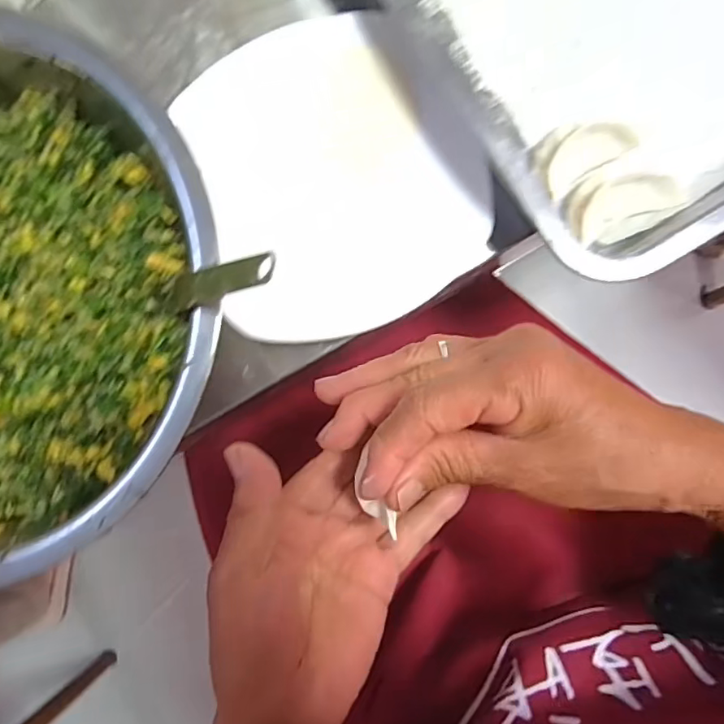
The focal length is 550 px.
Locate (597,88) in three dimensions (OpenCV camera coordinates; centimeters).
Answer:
(13.8, -16.1, 33.9)

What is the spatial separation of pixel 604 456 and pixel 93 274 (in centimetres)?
25.4

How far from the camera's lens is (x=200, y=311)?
0.255 metres

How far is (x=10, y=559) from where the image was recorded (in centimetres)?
24.5

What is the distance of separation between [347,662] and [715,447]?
177 millimetres

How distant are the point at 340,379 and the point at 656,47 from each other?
275 mm

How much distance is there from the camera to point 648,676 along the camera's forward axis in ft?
0.863

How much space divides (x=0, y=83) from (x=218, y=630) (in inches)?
12.34

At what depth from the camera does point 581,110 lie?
335mm

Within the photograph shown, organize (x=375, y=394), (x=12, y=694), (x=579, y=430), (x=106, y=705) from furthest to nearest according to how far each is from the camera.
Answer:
1. (x=106, y=705)
2. (x=12, y=694)
3. (x=375, y=394)
4. (x=579, y=430)

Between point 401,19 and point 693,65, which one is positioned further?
point 693,65

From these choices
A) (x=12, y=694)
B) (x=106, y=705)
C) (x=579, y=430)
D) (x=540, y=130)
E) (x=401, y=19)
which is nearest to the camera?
(x=579, y=430)

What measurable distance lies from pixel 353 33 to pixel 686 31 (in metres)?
0.195

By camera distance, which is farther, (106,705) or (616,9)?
(106,705)

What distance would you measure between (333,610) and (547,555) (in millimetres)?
145

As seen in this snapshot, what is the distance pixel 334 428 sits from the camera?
0.251 m

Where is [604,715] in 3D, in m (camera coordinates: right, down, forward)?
(0.109, 0.160, 0.254)

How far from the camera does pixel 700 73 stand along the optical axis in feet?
1.107

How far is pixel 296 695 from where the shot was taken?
0.738 feet

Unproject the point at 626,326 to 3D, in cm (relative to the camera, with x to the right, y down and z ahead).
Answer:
(41.5, -5.6, 90.4)

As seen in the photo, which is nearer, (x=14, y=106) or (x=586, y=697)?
(x=586, y=697)

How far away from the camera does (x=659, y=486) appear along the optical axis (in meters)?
0.215

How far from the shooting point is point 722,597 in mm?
243
